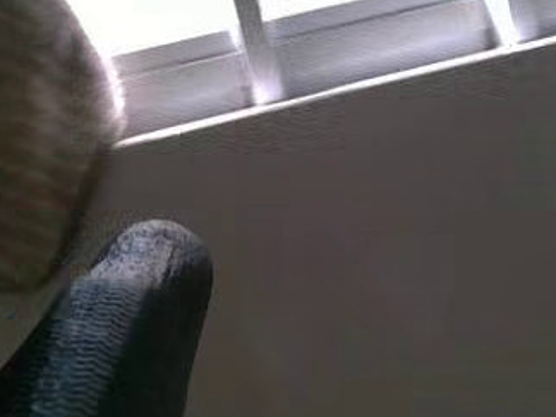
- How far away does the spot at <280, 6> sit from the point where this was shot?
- The spot at <280, 6> sits 465 mm from the camera.
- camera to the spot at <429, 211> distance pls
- From where the picture was taken, the spot at <429, 211> is about 398 mm away.
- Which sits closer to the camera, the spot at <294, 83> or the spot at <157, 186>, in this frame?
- The spot at <294, 83> and the spot at <157, 186> differ in depth, and the closer of them is the spot at <157, 186>.
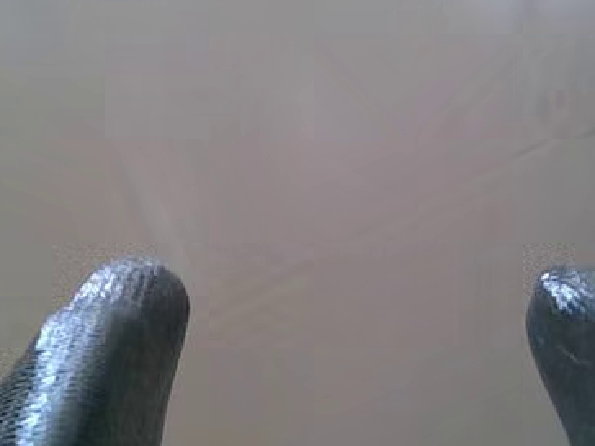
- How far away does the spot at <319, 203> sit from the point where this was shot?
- The spot at <319, 203> sits 301 mm from the camera.
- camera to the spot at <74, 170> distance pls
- From where the picture was taken, the spot at <74, 170> is about 261 mm away.
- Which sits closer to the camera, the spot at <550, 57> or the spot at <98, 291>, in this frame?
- The spot at <550, 57> and the spot at <98, 291> differ in depth, and the closer of them is the spot at <98, 291>.
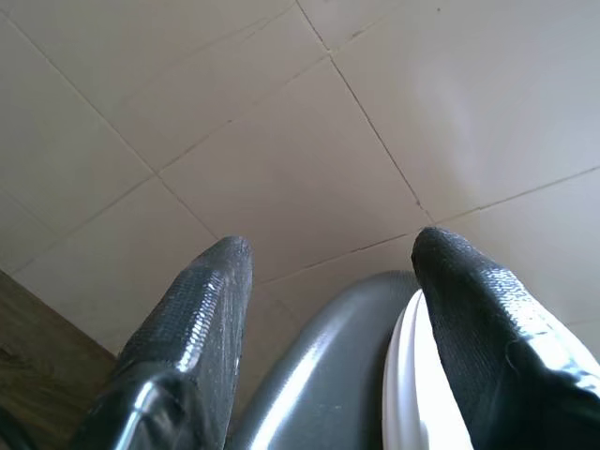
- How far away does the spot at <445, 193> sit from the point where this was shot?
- The spot at <445, 193> sits 363 mm from the camera.
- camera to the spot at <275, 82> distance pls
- From where the picture was taken, the spot at <275, 82> is about 330 mm away.
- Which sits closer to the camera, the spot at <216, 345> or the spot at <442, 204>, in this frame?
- The spot at <216, 345> and the spot at <442, 204> differ in depth, and the closer of them is the spot at <216, 345>.
